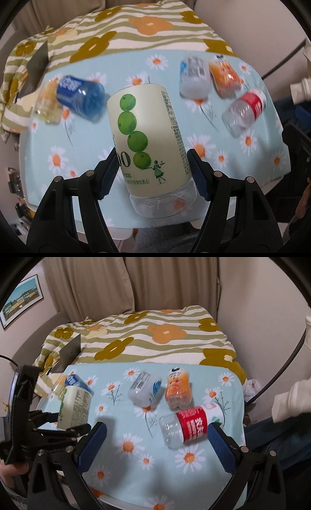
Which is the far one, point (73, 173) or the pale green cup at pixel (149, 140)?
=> Point (73, 173)
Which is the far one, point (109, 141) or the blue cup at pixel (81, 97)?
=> Point (109, 141)
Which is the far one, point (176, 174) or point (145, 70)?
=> Point (145, 70)
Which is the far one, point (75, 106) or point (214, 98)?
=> Point (214, 98)
